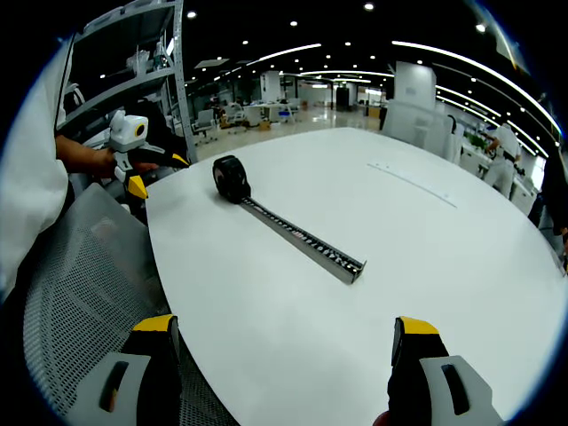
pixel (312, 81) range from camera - 488.3cm.
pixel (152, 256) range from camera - 28.0cm.
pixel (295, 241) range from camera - 26.0cm.
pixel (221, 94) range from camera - 476.7cm.
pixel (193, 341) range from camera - 14.9cm.
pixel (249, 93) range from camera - 507.2cm.
